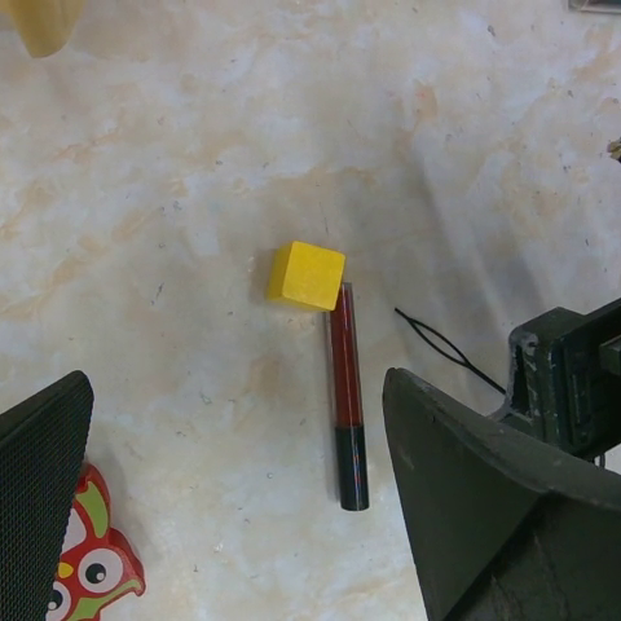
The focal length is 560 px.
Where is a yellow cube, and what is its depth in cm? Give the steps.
Position in the image: (305, 278)
Opposite edges: (273, 268), (339, 284)
Size in pixels = sqrt((339 - 273)^2 + (284 - 268)^2) = 68 px
Real size: about 3.0 cm
Distance = focal length * real size / size in pixels = 560 * 3.0 / 68 = 24.7 cm
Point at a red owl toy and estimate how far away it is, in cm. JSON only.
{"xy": [100, 572], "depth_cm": 22.2}
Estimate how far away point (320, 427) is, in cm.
26.3
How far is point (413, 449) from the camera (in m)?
0.123
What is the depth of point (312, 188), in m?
0.267
